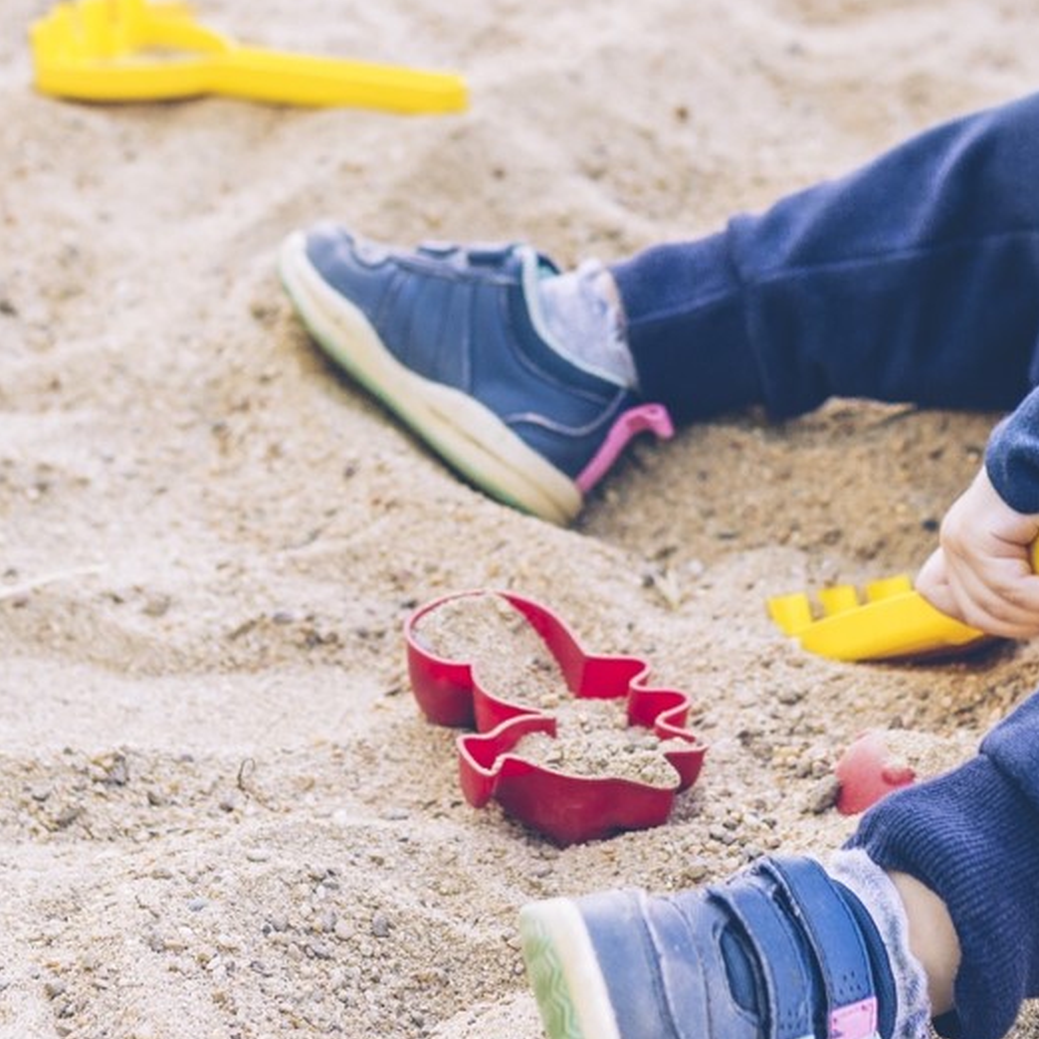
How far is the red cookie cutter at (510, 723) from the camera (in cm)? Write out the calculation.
Opposite edges: (401, 628), (691, 788)
Physical size across the line of sight ≈ 18.3 cm
Size in the image = √((691 − 401)² + (788 − 628)²) = 331 px
Focal length ≈ 2550 px
Depth = focal length × physical size ÷ size in the image = 2550 × 18.3 ÷ 331 = 141.0 cm
